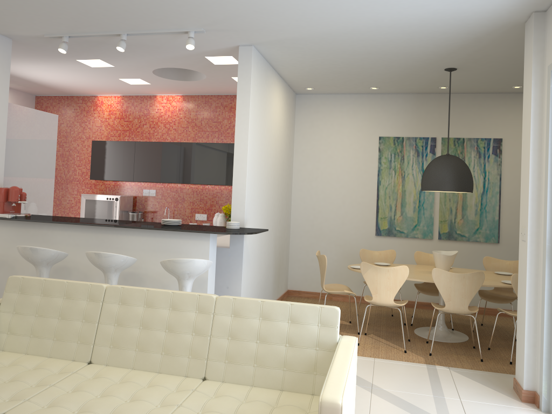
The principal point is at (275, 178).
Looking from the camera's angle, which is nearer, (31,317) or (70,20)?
(31,317)

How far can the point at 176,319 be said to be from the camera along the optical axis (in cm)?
303

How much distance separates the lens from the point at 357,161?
733 cm

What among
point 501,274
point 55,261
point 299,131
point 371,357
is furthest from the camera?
point 299,131

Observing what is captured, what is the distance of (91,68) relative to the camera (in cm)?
656

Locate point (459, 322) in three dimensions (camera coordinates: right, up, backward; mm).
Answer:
(2434, -1905, -6346)

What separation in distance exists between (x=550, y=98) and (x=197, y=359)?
10.7ft

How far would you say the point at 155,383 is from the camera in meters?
2.81

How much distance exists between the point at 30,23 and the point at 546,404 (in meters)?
5.74

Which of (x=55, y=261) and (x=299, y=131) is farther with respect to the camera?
(x=299, y=131)

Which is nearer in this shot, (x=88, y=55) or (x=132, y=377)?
(x=132, y=377)

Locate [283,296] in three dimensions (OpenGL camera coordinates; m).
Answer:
(0.12, -1.77, -7.16)

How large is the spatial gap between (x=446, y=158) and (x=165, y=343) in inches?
157

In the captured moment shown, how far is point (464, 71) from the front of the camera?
5891mm

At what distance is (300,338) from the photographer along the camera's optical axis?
2832 millimetres

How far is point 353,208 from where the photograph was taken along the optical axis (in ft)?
24.0

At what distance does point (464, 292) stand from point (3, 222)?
4.88 m

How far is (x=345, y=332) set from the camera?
18.4 feet

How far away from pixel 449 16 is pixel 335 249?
13.4 ft

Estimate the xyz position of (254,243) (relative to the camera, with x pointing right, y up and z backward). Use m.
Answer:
(-0.25, -0.75, -5.53)

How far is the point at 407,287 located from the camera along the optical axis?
7084 mm

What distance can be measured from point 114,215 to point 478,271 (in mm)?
5512

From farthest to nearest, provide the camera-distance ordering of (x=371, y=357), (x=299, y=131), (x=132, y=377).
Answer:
(x=299, y=131) → (x=371, y=357) → (x=132, y=377)
